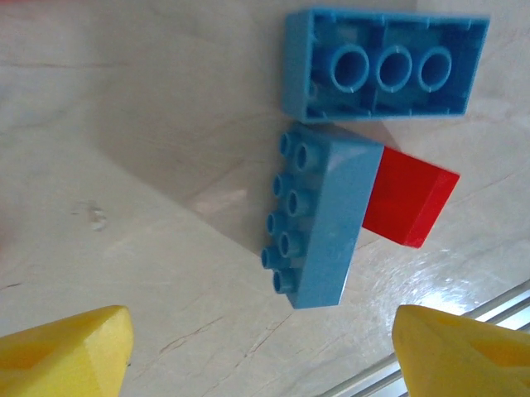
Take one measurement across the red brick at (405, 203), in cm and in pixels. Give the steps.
Actual size ≈ 3.1 cm
Opposite edges: (391, 240), (423, 161)
Apparent size = sqrt((423 - 391)^2 + (240 - 161)^2) = 85 px
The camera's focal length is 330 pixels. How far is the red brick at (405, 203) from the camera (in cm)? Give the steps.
Distance = focal length * actual size / apparent size = 330 * 3.1 / 85 = 12.0 cm
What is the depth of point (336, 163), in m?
0.099
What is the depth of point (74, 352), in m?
0.066
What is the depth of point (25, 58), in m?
0.092
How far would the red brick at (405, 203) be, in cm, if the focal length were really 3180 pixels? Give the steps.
Distance = focal length * actual size / apparent size = 3180 * 3.1 / 85 = 116.0 cm
